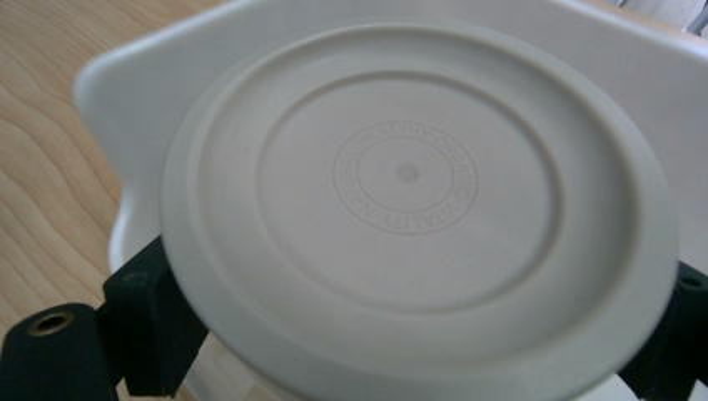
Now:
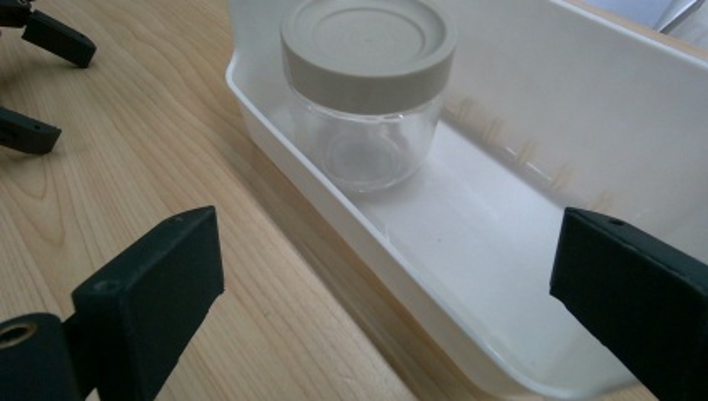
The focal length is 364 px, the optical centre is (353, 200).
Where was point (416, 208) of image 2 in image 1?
out of view
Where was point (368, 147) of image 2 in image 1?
out of view
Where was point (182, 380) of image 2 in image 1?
out of view
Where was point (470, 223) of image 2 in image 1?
out of view
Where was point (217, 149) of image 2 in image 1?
hidden
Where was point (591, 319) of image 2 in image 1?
on the gripper
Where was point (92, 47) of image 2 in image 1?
out of view
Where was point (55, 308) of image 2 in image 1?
out of view
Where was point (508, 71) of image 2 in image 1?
hidden
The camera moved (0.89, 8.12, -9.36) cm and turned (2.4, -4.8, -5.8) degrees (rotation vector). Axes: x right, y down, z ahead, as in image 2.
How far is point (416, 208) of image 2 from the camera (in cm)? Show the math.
In image 1: out of view, so can't triangulate
Depth by eye ≈ 21.1 cm
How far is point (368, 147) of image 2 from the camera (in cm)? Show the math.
In image 1: out of view, so can't triangulate
Depth by eye ≈ 17.4 cm
